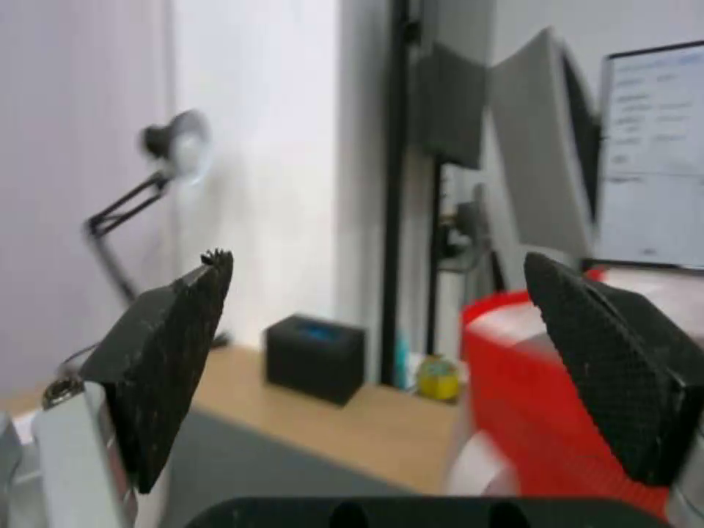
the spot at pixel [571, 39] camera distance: 237 cm
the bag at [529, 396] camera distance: 15 cm
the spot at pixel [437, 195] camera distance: 136 cm
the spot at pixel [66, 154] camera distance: 110 cm
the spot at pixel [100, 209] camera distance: 115 cm
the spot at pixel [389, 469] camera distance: 57 cm
